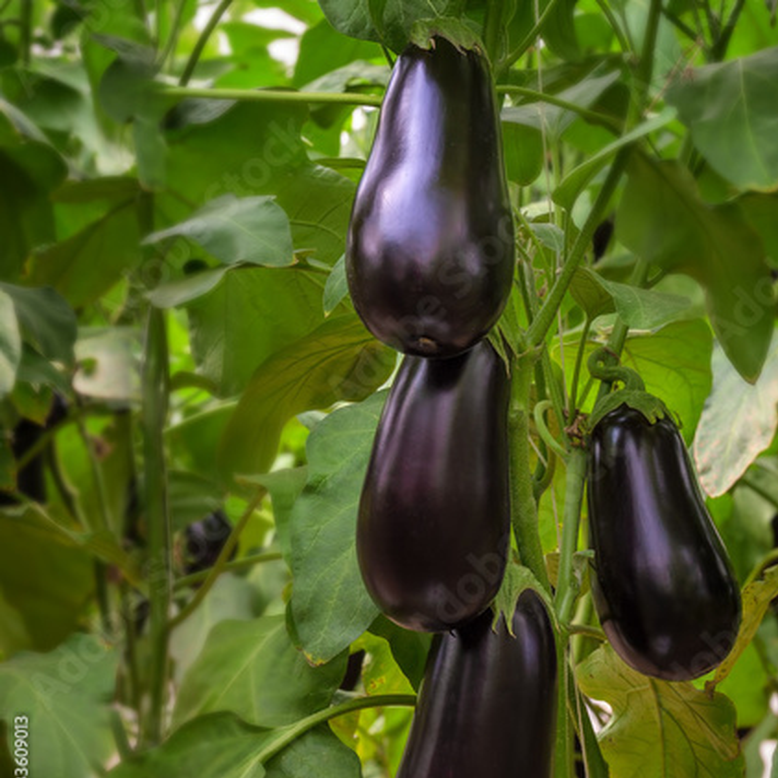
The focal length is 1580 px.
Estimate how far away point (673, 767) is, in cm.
114.9
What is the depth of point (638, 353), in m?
1.24
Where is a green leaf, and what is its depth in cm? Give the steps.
Location: (332, 533)
Opposite edges: (319, 664), (347, 406)
Apparent span = √((347 - 319)² + (664 - 406)²) = 260 px
True span ≈ 17.4 cm
Distance = focal length · true span / apparent span = 1580 · 17.4 / 260 = 105.7 cm
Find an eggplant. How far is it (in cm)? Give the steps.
Location: (434, 209)
Opposite edges: (423, 353), (441, 39)
Apparent span = √((441 - 423)² + (353 - 39)²) = 315 px
True span ≈ 17.0 cm
Distance = focal length · true span / apparent span = 1580 · 17.0 / 315 = 85.3 cm
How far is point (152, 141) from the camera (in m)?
1.42
